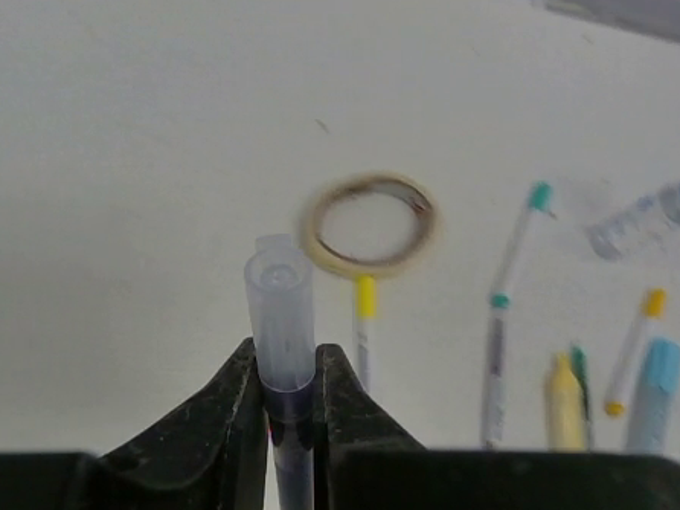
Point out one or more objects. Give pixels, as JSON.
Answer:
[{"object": "clear-capped pen", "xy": [278, 306]}, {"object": "clear bottle", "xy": [663, 209]}]

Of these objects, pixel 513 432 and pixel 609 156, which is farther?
pixel 609 156

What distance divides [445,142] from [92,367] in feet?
1.06

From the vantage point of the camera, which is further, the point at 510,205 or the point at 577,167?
the point at 577,167

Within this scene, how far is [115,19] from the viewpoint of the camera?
45.0cm

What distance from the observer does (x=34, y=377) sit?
350 mm

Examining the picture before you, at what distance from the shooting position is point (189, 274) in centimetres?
40.0

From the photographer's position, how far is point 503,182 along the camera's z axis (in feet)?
1.66

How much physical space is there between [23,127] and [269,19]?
209 millimetres

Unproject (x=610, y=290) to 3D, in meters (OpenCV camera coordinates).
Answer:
(0.224, 0.030, 0.503)

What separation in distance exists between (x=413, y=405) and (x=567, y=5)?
446 mm

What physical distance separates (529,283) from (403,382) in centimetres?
13.9

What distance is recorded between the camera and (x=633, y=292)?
509 mm

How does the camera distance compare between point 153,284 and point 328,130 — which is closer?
point 153,284

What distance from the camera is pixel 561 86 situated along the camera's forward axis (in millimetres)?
566

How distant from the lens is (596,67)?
0.59 meters

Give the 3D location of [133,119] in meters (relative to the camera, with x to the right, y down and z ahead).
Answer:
(-0.148, -0.096, 0.426)

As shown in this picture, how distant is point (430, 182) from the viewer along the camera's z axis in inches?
19.08
